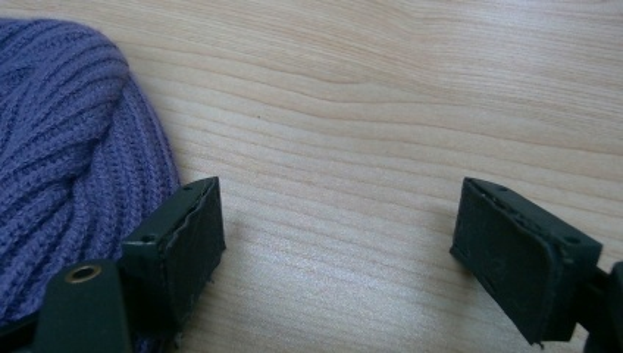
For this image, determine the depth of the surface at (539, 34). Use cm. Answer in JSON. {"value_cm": 14.4}
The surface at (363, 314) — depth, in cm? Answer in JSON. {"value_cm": 9.3}
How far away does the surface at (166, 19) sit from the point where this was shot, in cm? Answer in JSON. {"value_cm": 15.1}
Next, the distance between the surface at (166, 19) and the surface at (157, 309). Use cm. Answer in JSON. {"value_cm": 14.0}
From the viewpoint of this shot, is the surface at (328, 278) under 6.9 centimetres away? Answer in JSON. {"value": false}
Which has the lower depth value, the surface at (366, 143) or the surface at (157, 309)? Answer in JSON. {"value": "surface at (157, 309)"}
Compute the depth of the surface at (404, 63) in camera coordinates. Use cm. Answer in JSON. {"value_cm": 13.6}
